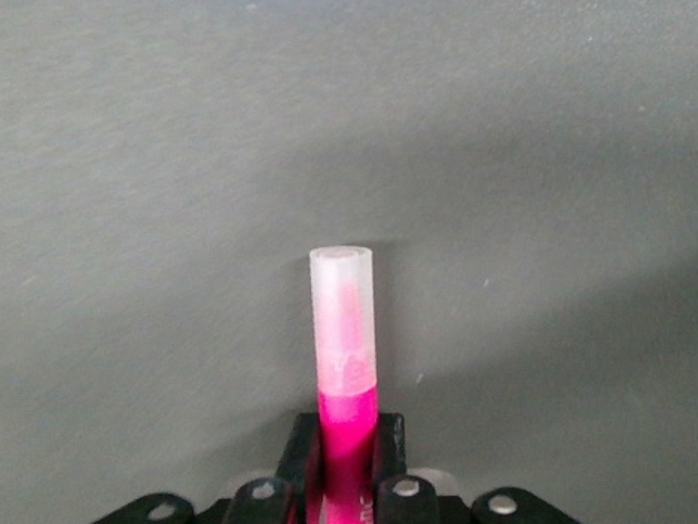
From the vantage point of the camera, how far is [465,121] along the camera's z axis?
15.0cm

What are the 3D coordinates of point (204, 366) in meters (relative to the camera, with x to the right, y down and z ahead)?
(-0.041, 0.030, 0.169)

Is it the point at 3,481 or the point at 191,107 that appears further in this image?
the point at 3,481

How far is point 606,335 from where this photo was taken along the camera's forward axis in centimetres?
16.4

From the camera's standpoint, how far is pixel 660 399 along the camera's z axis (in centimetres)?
16.8

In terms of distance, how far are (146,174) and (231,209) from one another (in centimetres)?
2.4

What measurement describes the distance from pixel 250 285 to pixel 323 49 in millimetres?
66

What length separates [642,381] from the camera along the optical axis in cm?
16.7

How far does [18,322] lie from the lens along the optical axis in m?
0.167

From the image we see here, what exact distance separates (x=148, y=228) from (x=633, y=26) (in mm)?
139

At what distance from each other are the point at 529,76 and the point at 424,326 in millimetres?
74

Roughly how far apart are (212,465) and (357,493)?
0.051 meters

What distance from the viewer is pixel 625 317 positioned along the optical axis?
162 mm

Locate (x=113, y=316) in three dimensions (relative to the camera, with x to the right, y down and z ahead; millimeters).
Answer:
(-66, 15, 166)

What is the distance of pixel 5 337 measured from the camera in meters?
0.168

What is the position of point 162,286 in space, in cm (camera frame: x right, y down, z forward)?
(-5.1, 0.7, 16.3)

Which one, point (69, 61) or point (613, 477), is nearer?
point (69, 61)

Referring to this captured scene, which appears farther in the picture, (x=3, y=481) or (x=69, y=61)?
(x=3, y=481)

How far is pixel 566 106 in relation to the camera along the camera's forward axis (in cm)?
14.9

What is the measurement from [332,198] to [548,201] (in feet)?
0.194

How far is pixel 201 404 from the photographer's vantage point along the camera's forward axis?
6.75 inches
